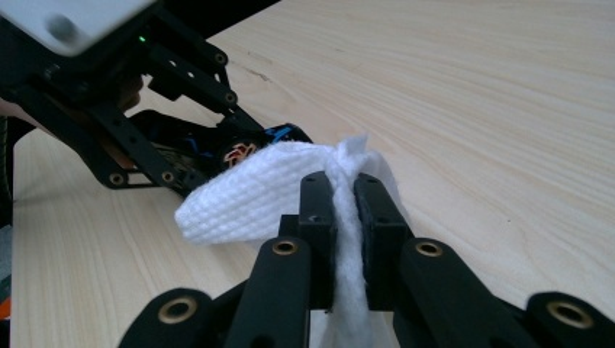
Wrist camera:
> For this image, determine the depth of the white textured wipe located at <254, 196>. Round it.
12 centimetres.
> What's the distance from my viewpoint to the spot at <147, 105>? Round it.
36 centimetres.
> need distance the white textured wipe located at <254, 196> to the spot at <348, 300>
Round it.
6 centimetres.
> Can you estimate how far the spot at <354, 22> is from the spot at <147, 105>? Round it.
27 centimetres.
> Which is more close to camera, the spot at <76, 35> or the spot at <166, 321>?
The spot at <166, 321>.
